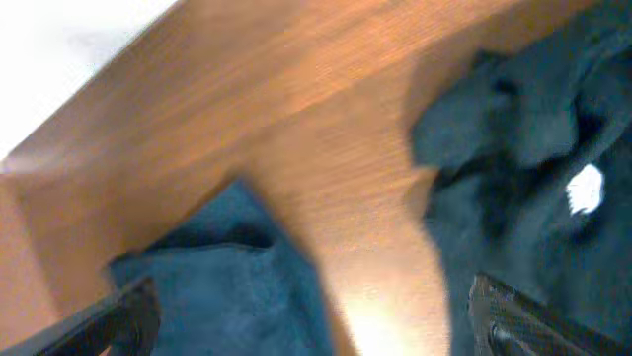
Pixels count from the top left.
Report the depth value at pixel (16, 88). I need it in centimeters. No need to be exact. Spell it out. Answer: Thirty-six centimetres.
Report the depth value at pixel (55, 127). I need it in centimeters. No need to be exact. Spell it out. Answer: Forty-five centimetres.
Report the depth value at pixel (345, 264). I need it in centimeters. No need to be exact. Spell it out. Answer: Twenty-eight centimetres.
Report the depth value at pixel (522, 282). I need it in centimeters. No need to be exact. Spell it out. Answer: Twenty-two centimetres.
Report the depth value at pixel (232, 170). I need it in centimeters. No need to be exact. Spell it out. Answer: Thirty-two centimetres.
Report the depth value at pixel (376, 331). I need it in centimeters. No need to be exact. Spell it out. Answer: Twenty-eight centimetres.
